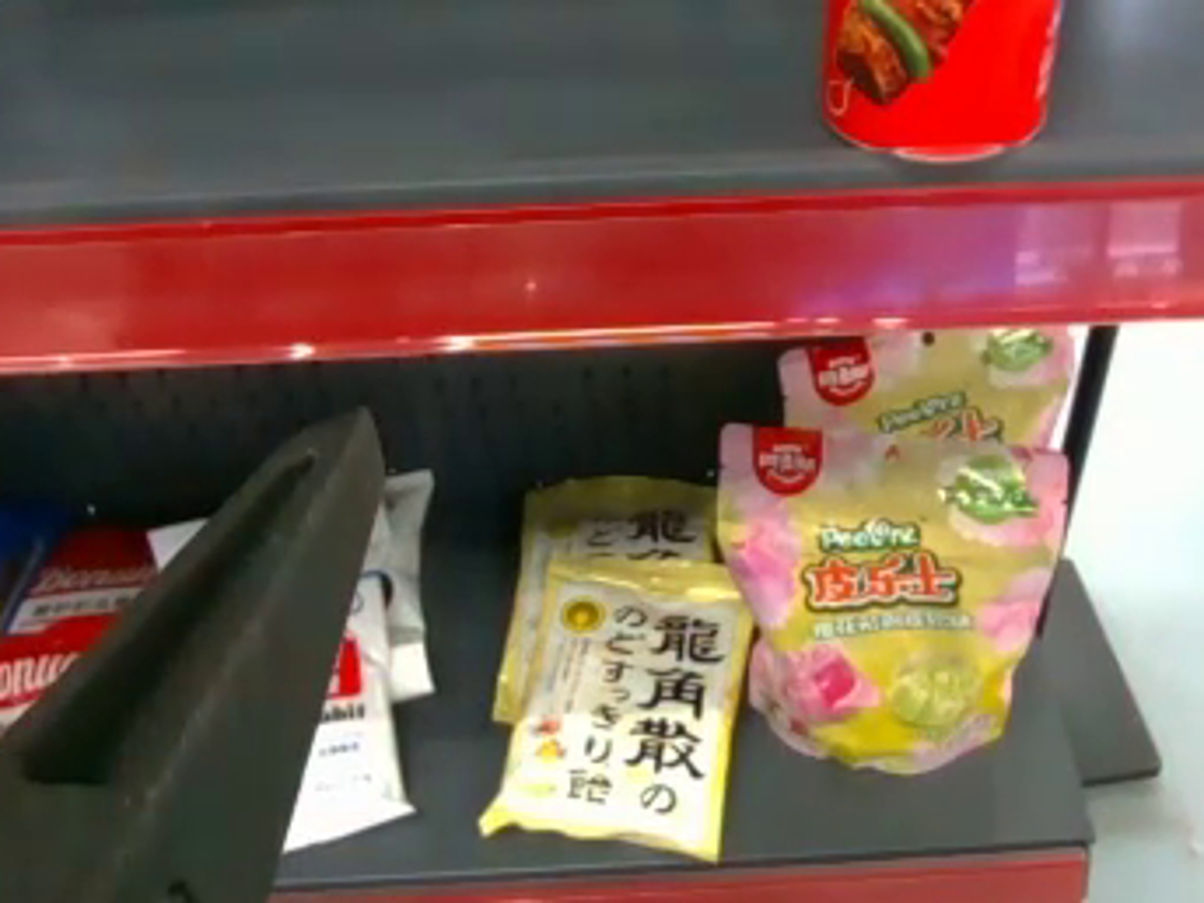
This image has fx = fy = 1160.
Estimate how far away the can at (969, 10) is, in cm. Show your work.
Real size ~ 6.0 cm
Opposite edges: (827, 10), (1058, 10)
Apparent size = 1058 - 827 = 231 px
Depth = focal length * real size / apparent size = 1160 * 6.0 / 231 = 30.1 cm
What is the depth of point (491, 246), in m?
0.31
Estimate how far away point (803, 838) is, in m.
0.64
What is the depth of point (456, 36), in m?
0.40
